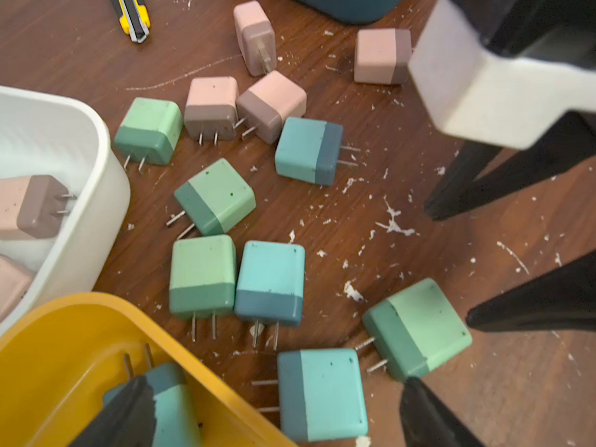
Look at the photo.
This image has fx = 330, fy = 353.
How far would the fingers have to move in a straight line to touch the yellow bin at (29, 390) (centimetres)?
17.0 centimetres

